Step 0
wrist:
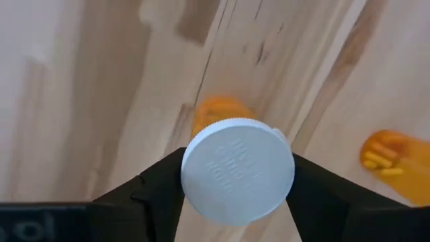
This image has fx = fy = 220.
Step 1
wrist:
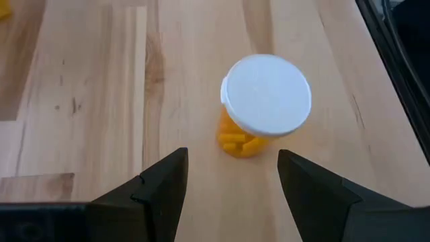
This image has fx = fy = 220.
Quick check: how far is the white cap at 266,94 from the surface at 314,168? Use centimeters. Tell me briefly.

Roughly 4.9 centimeters.

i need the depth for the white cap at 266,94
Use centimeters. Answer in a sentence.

It's 11.8 centimeters away.

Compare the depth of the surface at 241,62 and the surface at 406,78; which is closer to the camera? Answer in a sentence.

It's the surface at 241,62.

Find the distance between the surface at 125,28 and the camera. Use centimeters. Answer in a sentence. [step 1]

It's roughly 20.0 centimeters from the lens.

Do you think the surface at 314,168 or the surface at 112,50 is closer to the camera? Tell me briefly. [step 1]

Going with the surface at 314,168.

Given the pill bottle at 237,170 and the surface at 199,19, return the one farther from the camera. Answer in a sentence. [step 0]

It would be the surface at 199,19.

